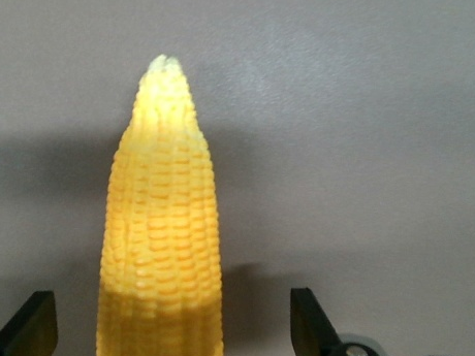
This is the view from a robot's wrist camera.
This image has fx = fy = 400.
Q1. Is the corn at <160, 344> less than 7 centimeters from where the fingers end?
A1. Yes

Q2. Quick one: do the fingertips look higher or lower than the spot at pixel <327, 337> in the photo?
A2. Higher

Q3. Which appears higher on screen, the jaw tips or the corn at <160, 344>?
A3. The jaw tips

